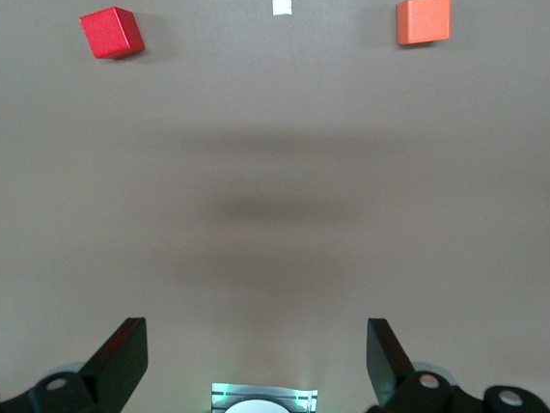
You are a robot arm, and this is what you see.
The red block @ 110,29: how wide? approximately 0.060 m
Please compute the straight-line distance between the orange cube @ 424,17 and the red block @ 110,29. approximately 0.372 m
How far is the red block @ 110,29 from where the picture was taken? approximately 0.446 m
